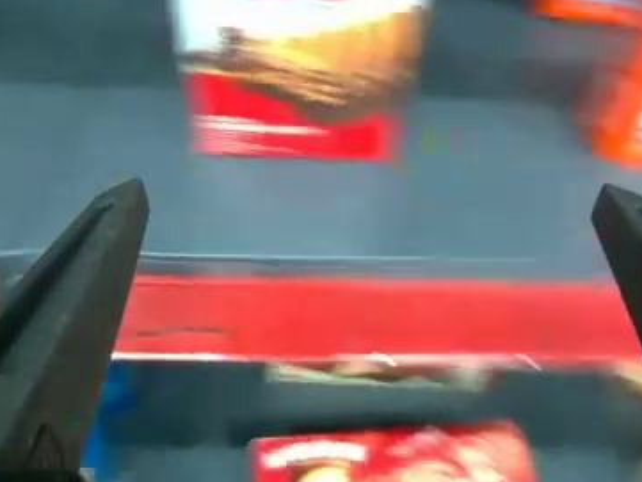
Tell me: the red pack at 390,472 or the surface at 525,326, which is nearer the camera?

Closer: the surface at 525,326

